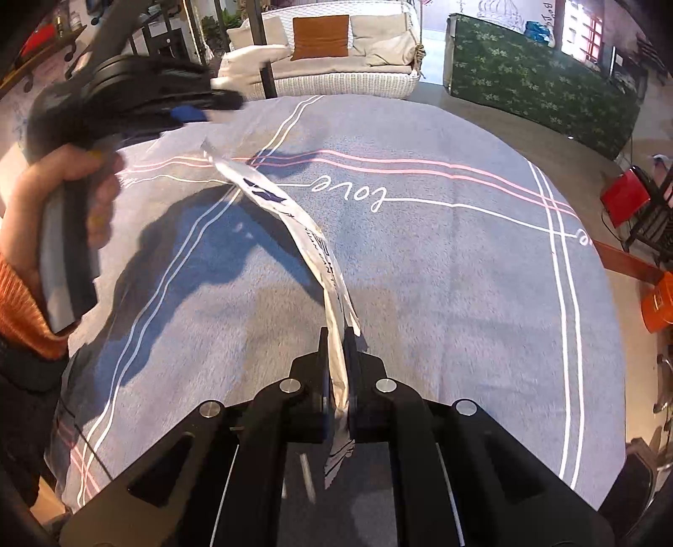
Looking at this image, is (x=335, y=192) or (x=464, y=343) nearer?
(x=464, y=343)

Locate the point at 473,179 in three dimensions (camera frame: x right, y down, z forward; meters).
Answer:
(0.127, -0.088, 0.208)

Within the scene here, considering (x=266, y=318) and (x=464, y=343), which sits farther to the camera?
(x=266, y=318)

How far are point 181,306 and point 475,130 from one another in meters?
0.37

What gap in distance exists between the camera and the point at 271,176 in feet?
0.79

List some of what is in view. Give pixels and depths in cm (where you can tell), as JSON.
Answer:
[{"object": "green-patterned counter", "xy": [539, 84]}, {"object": "white sofa", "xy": [336, 85], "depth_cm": 99.8}, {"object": "silver printed wrapper", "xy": [295, 219]}]

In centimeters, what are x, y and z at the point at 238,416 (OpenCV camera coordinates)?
(-2.9, 4.2, 6.4)

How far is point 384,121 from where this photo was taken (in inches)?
11.11

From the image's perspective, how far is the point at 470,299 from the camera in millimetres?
151

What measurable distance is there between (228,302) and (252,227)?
6.9 cm

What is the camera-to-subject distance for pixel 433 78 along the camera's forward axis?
5.579 ft

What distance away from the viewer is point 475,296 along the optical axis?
15.2 cm

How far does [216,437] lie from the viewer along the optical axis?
0.05 m

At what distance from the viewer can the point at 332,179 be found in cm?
22.7

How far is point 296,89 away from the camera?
1042 mm

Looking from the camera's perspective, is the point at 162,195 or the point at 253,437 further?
the point at 162,195

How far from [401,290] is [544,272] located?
4.67 inches

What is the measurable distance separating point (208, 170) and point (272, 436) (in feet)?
1.00
